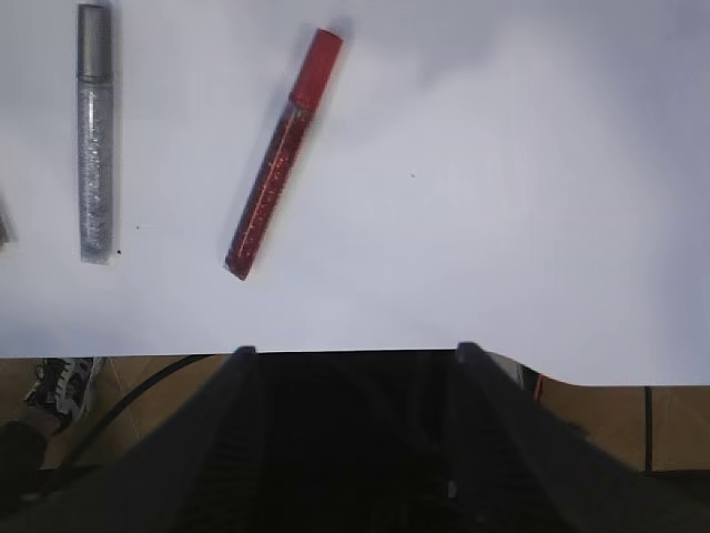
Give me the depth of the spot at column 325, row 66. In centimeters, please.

23.6 centimeters

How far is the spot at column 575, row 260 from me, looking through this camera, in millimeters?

264 millimeters

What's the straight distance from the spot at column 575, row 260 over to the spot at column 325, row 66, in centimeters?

14.9 centimeters

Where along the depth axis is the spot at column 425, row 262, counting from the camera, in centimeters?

27.7 centimeters

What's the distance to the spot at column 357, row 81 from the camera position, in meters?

0.246 meters

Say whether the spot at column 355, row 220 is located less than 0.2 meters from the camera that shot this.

nope

